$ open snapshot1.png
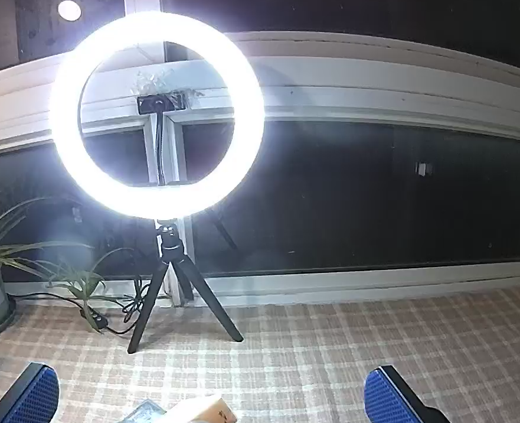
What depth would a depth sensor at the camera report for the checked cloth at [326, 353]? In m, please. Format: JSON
{"answer_m": 0.510}
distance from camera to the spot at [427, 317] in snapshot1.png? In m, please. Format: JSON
{"answer_m": 0.584}
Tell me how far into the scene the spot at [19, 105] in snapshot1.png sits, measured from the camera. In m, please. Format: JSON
{"answer_m": 0.482}
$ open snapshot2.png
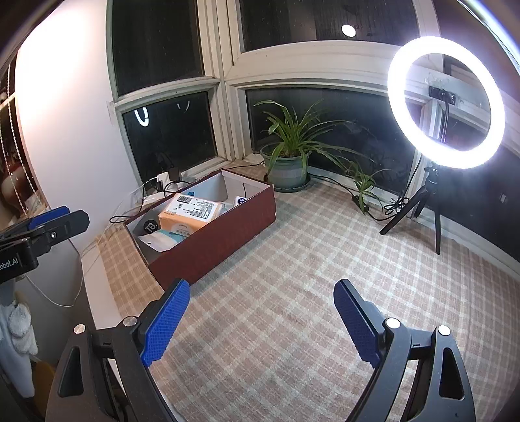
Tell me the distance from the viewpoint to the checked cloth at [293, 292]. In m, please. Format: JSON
{"answer_m": 0.339}
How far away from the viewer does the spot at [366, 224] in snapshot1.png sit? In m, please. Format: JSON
{"answer_m": 0.668}
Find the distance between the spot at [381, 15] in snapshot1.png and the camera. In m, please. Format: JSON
{"answer_m": 0.523}
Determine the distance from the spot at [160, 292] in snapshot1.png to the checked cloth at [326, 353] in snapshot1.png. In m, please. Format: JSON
{"answer_m": 0.323}
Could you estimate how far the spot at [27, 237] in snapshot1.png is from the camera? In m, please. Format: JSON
{"answer_m": 0.615}
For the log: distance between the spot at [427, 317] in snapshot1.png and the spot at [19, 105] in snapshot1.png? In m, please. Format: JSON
{"answer_m": 0.781}
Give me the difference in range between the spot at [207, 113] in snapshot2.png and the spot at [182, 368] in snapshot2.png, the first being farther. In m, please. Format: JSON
{"answer_m": 0.474}
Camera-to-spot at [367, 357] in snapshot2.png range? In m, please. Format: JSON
{"answer_m": 0.063}
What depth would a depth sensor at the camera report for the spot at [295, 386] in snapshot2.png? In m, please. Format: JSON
{"answer_m": 0.211}
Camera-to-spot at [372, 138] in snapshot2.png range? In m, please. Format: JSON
{"answer_m": 0.472}
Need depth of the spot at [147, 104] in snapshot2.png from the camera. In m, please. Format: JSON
{"answer_m": 0.502}
